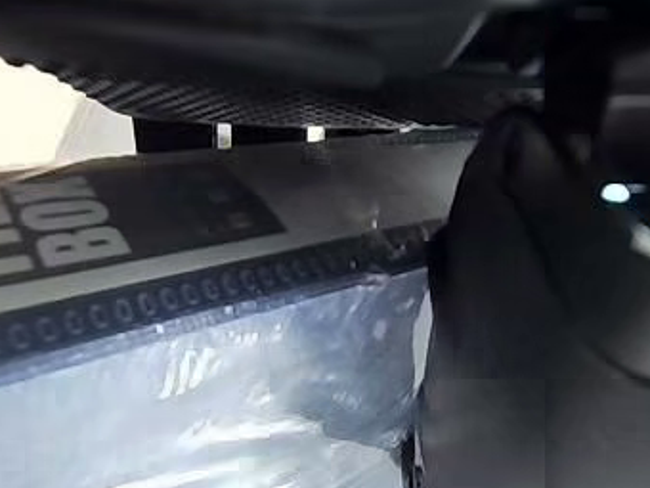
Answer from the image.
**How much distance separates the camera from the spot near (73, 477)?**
2.2 inches

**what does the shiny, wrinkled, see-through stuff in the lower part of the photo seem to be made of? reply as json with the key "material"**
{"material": "plastic"}

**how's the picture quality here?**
it's blurry and fairly dark on the right and along the top, with a bright patch at the upper left.

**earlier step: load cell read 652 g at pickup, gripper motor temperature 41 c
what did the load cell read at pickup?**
the load cell read 652 g at pickup.

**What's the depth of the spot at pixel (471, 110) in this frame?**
2.7 inches

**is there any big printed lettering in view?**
yes, there is

